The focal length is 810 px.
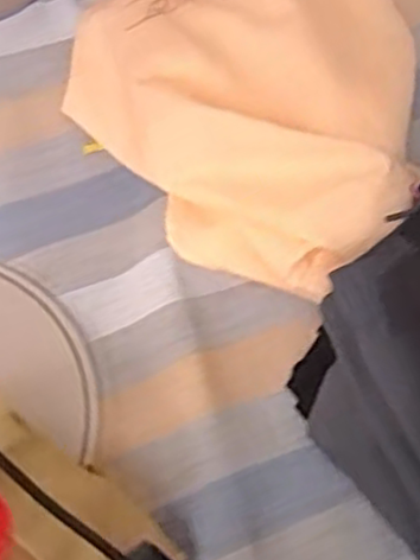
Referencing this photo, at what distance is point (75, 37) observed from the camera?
68.9 centimetres

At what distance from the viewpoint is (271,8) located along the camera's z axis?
2.154 ft

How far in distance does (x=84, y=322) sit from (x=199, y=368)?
0.321 feet

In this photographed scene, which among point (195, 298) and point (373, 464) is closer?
point (373, 464)

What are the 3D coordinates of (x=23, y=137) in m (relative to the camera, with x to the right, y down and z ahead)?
(-0.158, -0.122, 0.685)

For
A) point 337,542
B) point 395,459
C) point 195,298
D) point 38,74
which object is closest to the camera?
point 395,459

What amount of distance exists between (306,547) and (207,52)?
0.373 meters

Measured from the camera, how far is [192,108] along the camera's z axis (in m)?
0.602

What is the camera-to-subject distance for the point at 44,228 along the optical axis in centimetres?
66.1

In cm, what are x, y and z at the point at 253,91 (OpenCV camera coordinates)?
(3.3, -14.5, 61.0)

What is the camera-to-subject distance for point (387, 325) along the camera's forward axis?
501 mm

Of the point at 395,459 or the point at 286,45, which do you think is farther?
the point at 286,45

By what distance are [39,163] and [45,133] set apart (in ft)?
0.086

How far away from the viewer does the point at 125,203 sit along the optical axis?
0.652 m

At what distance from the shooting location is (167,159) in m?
0.617

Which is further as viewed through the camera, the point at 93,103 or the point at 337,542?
the point at 93,103

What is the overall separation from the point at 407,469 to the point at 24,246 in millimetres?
341

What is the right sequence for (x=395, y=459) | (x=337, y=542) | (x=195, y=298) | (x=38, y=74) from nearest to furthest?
(x=395, y=459)
(x=337, y=542)
(x=195, y=298)
(x=38, y=74)

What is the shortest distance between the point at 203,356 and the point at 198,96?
0.639 ft

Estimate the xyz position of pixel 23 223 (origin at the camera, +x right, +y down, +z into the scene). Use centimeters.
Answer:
(-15.1, -4.7, 66.3)

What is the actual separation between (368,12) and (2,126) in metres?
0.331

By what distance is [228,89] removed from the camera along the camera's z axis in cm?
61.4

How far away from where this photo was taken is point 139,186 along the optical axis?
650 mm
